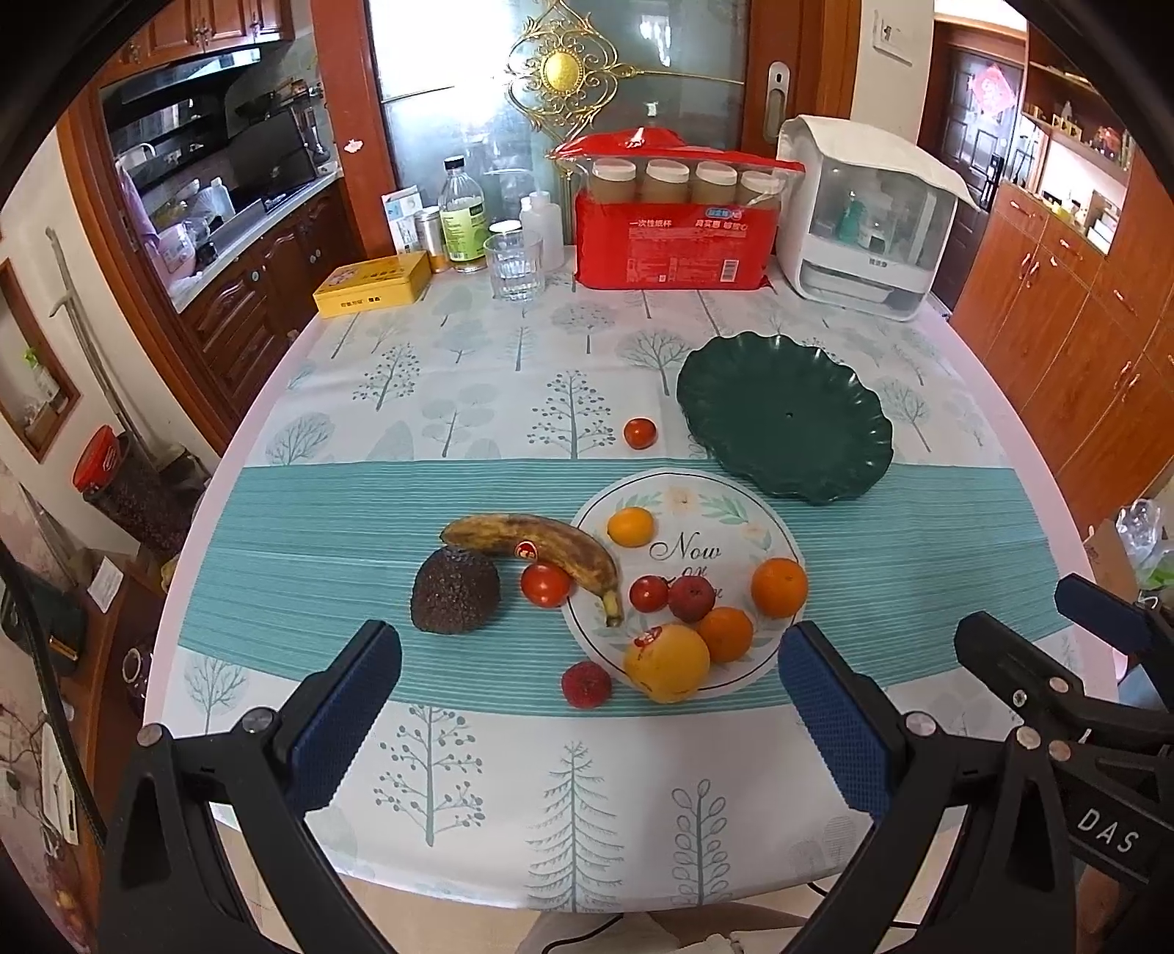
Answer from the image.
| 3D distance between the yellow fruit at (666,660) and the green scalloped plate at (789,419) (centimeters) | 29.8 |
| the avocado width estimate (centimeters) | 6.2 |
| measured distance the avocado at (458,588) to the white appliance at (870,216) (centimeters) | 70.3 |
